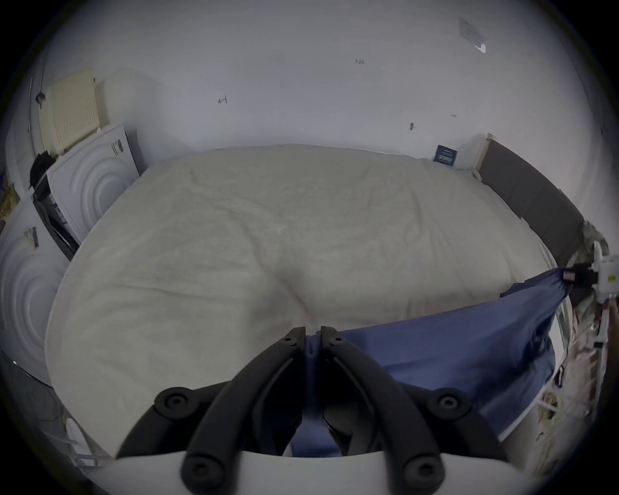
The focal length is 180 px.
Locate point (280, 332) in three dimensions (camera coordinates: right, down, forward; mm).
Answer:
(-40, 117, 234)

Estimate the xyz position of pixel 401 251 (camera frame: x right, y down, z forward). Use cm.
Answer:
(18.6, 0.7, 34.5)

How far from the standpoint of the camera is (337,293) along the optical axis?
0.280 metres

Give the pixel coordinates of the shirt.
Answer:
[435, 351]

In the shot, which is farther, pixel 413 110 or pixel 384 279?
pixel 413 110

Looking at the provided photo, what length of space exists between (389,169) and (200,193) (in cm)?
67.5

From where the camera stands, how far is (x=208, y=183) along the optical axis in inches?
19.39

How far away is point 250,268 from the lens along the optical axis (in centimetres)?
29.9

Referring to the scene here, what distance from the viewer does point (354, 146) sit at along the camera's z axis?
2.803 feet

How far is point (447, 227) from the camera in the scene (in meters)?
0.416

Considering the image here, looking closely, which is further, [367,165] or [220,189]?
[367,165]

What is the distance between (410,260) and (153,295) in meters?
0.494

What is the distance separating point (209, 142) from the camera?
791 millimetres

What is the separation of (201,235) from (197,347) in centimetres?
22.8

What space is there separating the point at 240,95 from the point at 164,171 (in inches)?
19.65

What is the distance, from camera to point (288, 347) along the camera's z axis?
0.087 m

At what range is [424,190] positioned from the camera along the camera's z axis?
0.549m

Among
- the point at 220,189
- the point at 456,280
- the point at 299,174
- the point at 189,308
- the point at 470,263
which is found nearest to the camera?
the point at 189,308
